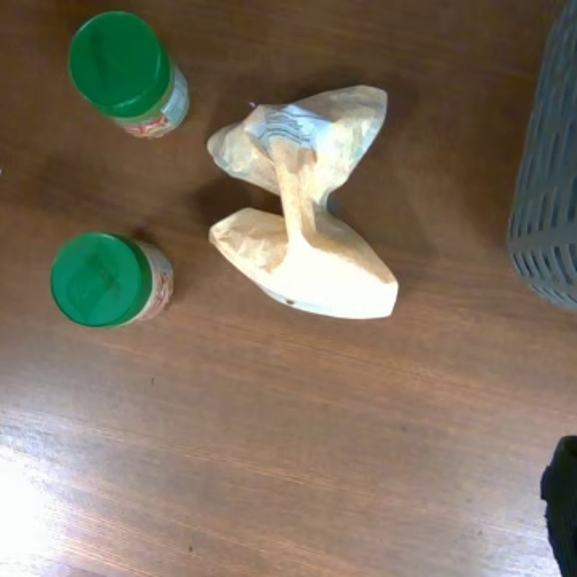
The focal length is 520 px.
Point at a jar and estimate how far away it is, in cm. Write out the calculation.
Position in the image: (121, 72)
Edges: (89, 102), (167, 50)
Apparent span = √((167 - 89)² + (102 - 50)²) = 94 px
Actual span ≈ 6.5 cm
Distance = focal length × actual span / apparent span = 520 × 6.5 / 94 = 36.0 cm
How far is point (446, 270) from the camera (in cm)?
41.6
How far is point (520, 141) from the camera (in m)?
0.410
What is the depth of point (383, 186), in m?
0.420
